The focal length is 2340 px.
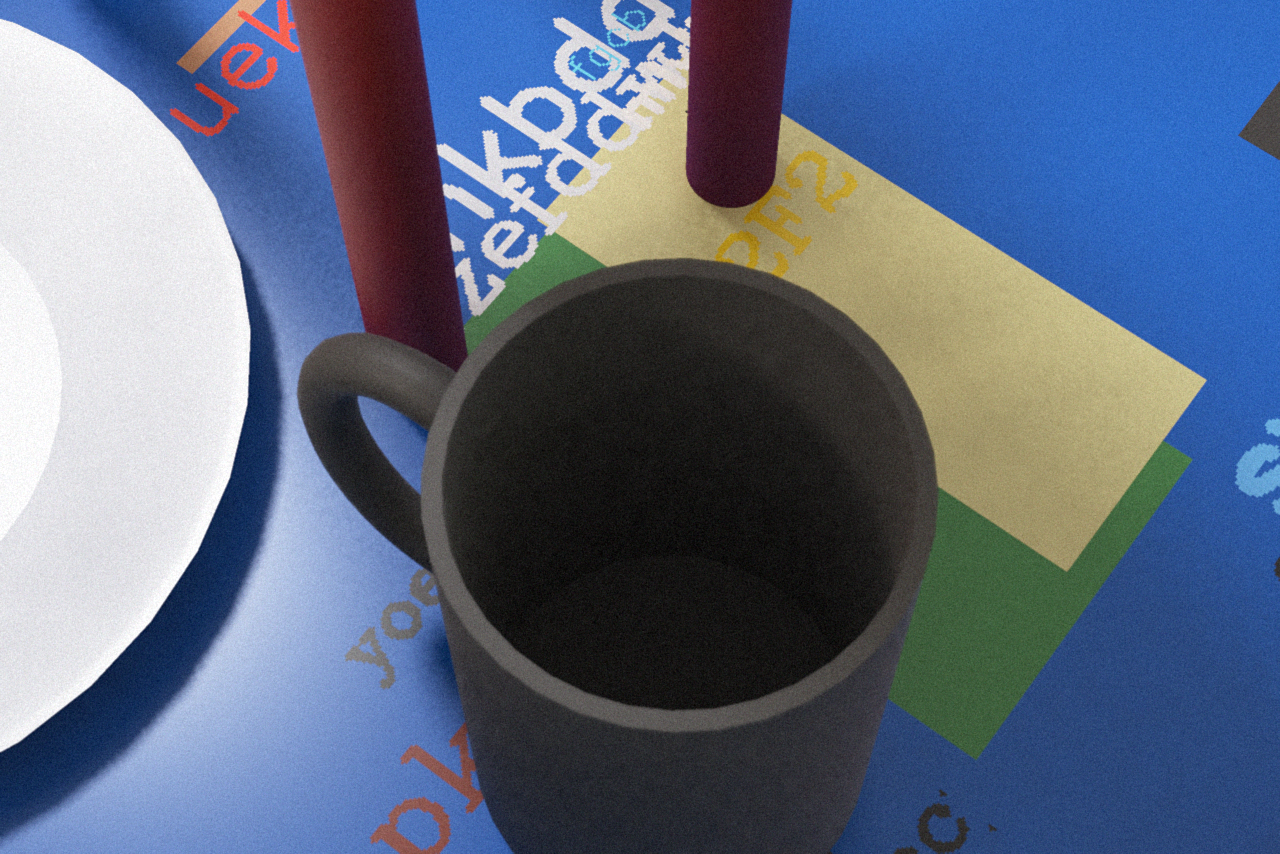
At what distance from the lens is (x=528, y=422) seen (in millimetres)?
371

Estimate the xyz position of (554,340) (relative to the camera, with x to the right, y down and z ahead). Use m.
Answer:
(-0.013, -0.013, 0.353)

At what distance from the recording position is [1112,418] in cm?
46.2

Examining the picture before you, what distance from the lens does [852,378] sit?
350 mm

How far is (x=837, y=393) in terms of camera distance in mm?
358

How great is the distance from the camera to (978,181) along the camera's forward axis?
486mm

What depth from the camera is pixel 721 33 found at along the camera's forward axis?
1.405 feet

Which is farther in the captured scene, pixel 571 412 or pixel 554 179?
pixel 554 179

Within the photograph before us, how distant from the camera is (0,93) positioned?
0.480 m

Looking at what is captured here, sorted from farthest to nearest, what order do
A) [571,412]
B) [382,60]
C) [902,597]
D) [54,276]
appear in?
1. [54,276]
2. [571,412]
3. [382,60]
4. [902,597]

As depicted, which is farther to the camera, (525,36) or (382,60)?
(525,36)

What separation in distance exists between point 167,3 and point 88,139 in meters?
0.046

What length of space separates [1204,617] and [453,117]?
185 millimetres

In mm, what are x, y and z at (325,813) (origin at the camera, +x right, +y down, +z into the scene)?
(-58, 71, 428)

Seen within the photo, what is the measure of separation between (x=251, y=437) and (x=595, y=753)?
15.3 cm

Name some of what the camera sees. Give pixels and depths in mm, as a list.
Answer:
- mug (655, 550): 443 mm

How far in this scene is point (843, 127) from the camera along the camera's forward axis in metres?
0.491

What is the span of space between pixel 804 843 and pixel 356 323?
0.146 meters
